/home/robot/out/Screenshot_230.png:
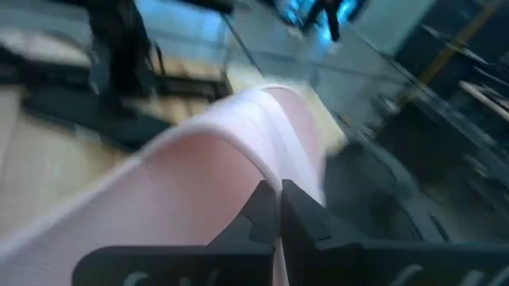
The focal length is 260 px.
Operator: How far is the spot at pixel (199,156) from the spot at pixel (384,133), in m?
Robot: 2.45
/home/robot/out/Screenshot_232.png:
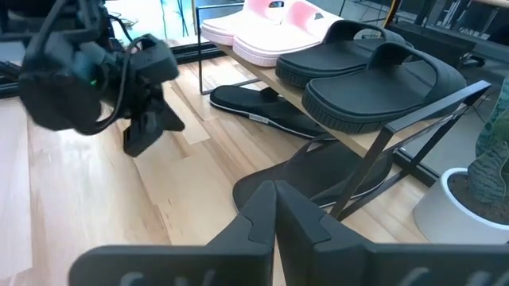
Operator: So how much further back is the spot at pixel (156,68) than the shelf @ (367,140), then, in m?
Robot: 0.07
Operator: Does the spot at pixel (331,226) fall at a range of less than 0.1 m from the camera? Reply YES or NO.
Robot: YES
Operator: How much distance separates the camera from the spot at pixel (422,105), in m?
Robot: 0.28
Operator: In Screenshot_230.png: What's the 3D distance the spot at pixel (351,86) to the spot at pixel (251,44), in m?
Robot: 1.39
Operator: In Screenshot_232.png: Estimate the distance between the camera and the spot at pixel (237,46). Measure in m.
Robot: 0.37
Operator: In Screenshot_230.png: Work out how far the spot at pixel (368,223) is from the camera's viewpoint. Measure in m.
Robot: 0.30
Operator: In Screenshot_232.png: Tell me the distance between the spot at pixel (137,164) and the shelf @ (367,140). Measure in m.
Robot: 0.34
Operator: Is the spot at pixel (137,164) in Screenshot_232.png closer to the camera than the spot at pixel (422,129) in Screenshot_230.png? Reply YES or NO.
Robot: YES
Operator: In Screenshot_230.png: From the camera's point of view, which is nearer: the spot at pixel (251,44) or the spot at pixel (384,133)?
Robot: spot at pixel (384,133)
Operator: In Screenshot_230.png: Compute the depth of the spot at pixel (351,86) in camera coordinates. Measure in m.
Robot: 3.34
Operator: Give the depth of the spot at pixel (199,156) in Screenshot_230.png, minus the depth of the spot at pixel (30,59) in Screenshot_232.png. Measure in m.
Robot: -0.08
